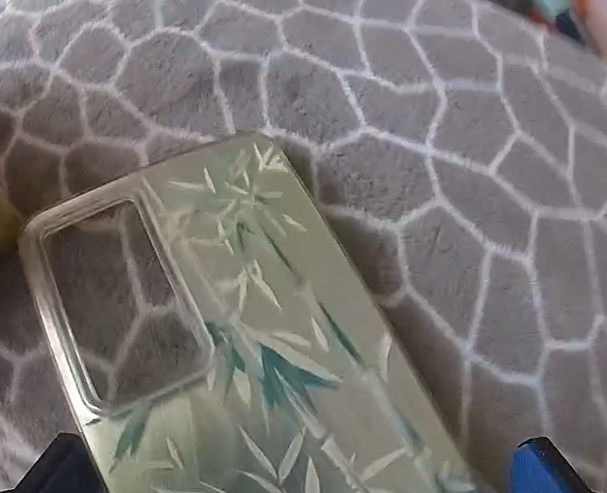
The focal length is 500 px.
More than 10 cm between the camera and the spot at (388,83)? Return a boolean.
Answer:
true
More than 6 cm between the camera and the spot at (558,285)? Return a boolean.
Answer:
true
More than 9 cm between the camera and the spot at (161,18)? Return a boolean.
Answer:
true
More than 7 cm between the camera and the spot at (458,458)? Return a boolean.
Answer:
true
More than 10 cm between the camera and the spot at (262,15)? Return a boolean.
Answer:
true
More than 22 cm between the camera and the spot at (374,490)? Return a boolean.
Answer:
false
